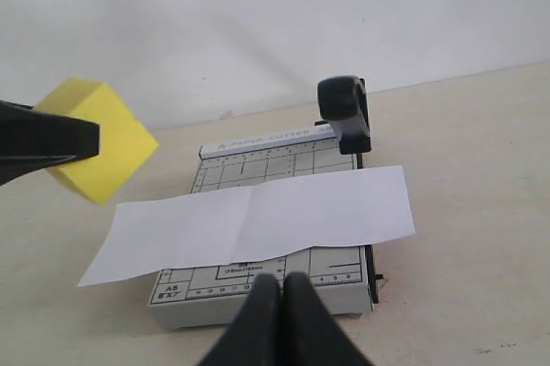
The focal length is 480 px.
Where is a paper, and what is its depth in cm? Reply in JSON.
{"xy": [349, 208], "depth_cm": 41.9}
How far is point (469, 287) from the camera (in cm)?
37.3
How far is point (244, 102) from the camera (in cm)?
68.7
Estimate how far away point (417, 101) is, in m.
0.61
